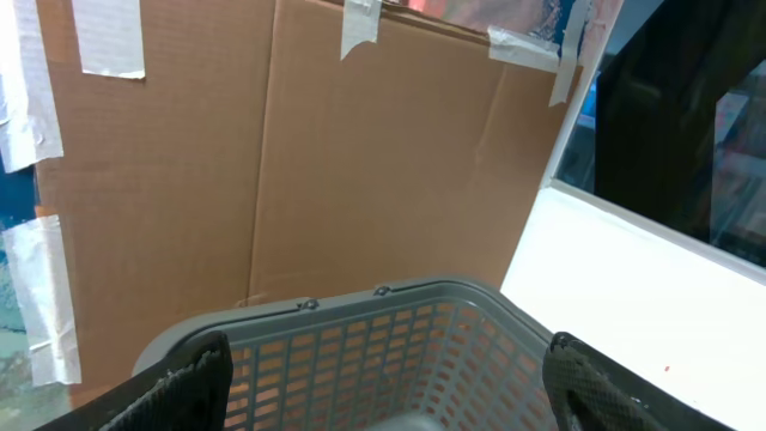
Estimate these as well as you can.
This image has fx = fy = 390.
(1) Does the TCP fall short of the grey basket at pixel x=358, y=314 after 20 inches along its heading?
Solution: No.
(2) Do you need to move left to be aligned with the grey basket at pixel x=358, y=314?
Solution: Yes.
